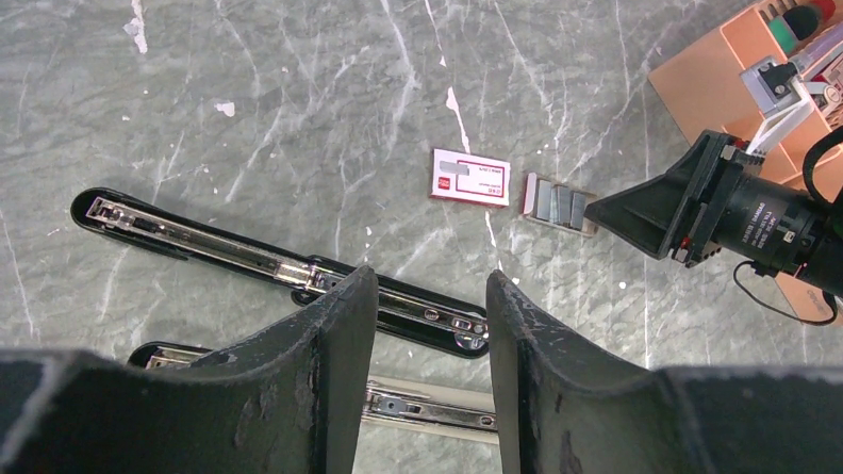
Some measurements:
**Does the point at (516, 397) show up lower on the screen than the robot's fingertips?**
Yes

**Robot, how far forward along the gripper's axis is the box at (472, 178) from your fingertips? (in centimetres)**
Approximately 18.6 cm

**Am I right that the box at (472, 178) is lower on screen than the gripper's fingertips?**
No

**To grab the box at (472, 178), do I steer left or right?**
Right

